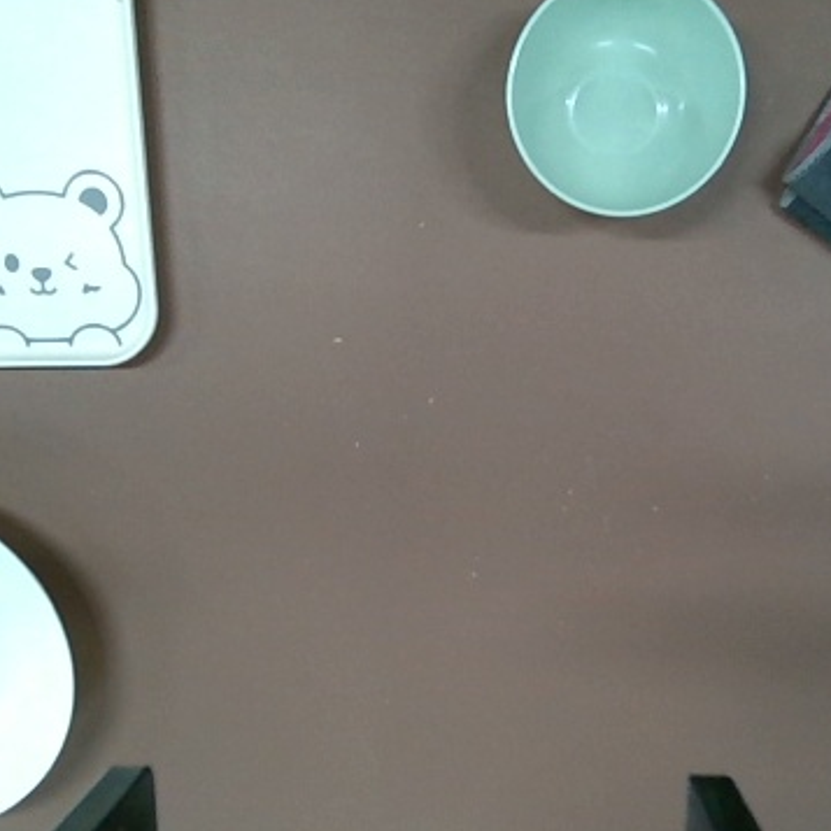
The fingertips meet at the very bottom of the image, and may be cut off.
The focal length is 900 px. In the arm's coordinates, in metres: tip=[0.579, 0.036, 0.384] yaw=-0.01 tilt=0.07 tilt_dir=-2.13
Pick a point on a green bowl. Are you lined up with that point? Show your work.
Green bowl: at (629, 68)
Where the gripper would land: (486, 454)
Error right in the picture ≈ 0.081 m
Error up in the picture ≈ 0.215 m
Picture right, in the arm's axes = (cos(yaw), sin(yaw)) = (cos(-0.01), sin(-0.01)) = (1.000, -0.010)
Picture up, in the arm's axes = (-sin(yaw), cos(yaw)) = (0.010, 1.000)
Move = error right · picture right + error up · picture up = 0.081 · (1.000, -0.010) + 0.215 · (0.010, 1.000) = (0.083, 0.214) m
Target = tip + move = (0.579, 0.036) + (0.083, 0.214) = (0.662, 0.250) m
Distance to move = √(0.083² + 0.214²) = 0.230 m
Lined up (within 0.02 m)? 0.230 ≥ 0.02, so no
